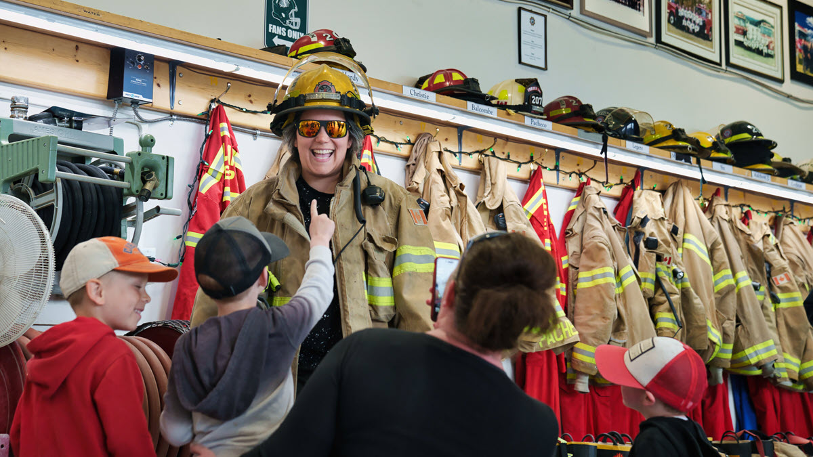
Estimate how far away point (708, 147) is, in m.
5.898
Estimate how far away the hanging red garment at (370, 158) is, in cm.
416.0
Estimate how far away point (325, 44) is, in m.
3.980
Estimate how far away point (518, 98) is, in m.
4.996
